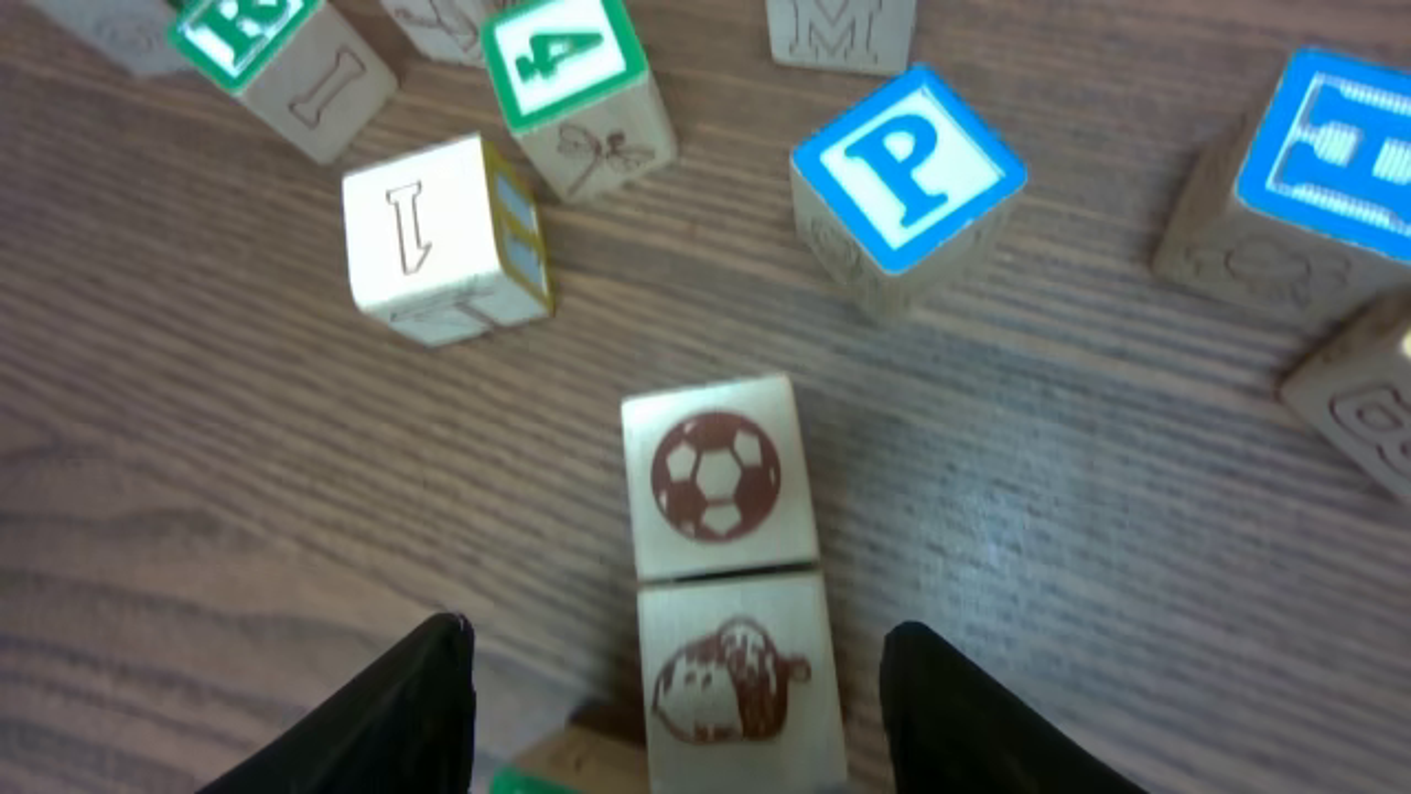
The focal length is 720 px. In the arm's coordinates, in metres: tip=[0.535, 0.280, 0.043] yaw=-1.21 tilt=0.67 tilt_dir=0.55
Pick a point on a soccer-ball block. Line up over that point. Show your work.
Soccer-ball block: at (717, 475)
Going straight down, the gripper lands at: (714, 642)
Gap right in the image ≈ 0.000 m
Gap up in the image ≈ 0.027 m
Image right, in the arm's axes = (cos(yaw), sin(yaw)) = (cos(-1.21), sin(-1.21)) = (0.353, -0.936)
Image up, in the arm's axes = (-sin(yaw), cos(yaw)) = (0.936, 0.353)
Move = gap right × image right + gap up × image up = 0.000 × (0.353, -0.936) + 0.027 × (0.936, 0.353) = (0.025, 0.010) m
Target = tip + move = (0.535, 0.280) + (0.025, 0.010) = (0.560, 0.290) m
Length of the move = √(0.025² + 0.010²) = 0.027 m
Lined up before the move (within 0.02 m)? 0.027 ≥ 0.02, so no
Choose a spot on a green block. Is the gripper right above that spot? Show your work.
Green block: at (565, 56)
Going straight down, the gripper lands at: (714, 642)
Gap right in the image ≈ -0.030 m
Gap up in the image ≈ 0.108 m
Image right, in the arm's axes = (cos(yaw), sin(yaw)) = (cos(-1.21), sin(-1.21)) = (0.353, -0.936)
Image up, in the arm's axes = (-sin(yaw), cos(yaw)) = (0.936, 0.353)
Move = gap right × image right + gap up × image up = -0.030 × (0.353, -0.936) + 0.108 × (0.936, 0.353) = (0.090, 0.066) m
Target = tip + move = (0.535, 0.280) + (0.090, 0.066) = (0.625, 0.346) m
Length of the move = √(0.090² + 0.066²) = 0.112 m
Lined up (within 0.02 m)? 0.112 ≥ 0.02, so no
